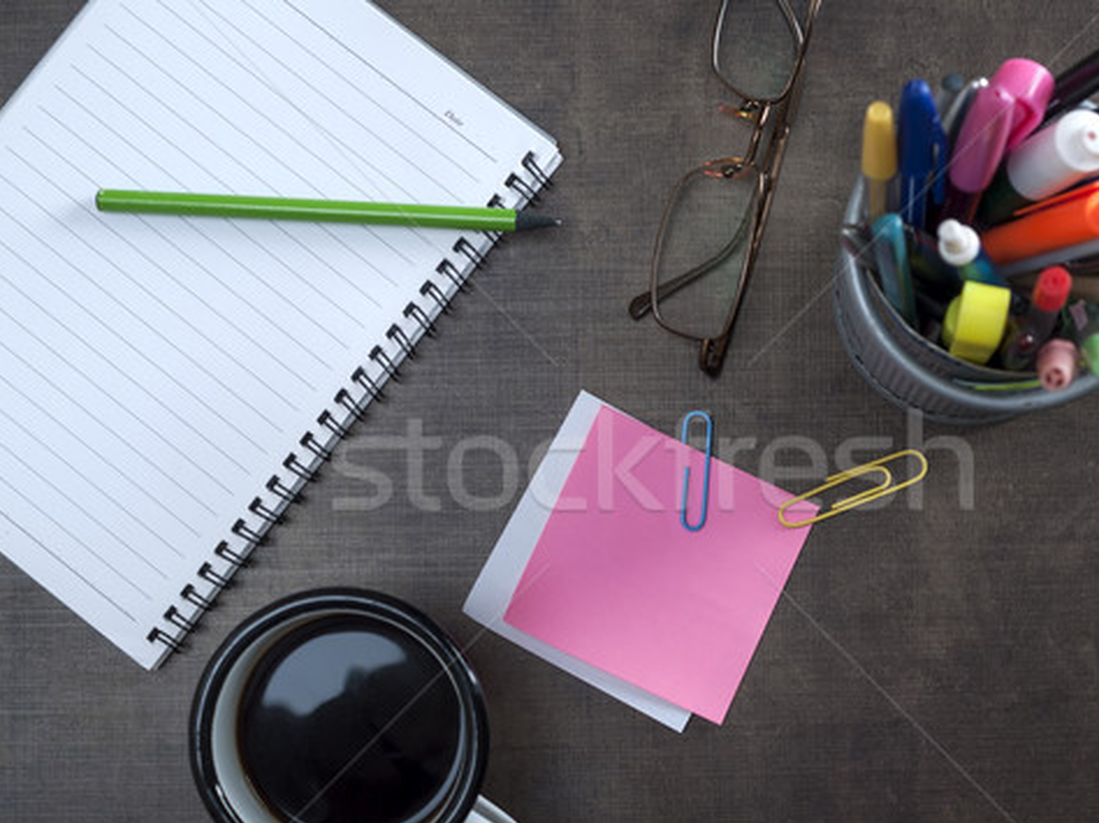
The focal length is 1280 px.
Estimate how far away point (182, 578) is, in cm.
40.9
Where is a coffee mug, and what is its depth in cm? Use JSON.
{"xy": [346, 740], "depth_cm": 36.9}
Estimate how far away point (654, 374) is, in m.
0.41
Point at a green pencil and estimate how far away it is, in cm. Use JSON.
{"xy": [318, 209], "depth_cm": 40.5}
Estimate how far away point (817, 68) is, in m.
0.41
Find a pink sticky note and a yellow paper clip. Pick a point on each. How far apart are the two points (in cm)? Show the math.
Pink sticky note: pixel (657, 566), depth ≈ 41.0 cm
Yellow paper clip: pixel (861, 494), depth ≈ 40.9 cm
Difference in the image plane ≈ 6.9 cm
Depth difference = 41.0 - 40.9 = 0.1 cm
Straight-line distance = √(difference in the image plane² + depth difference²) = √(6.9² + 0.1²) = 6.9 cm
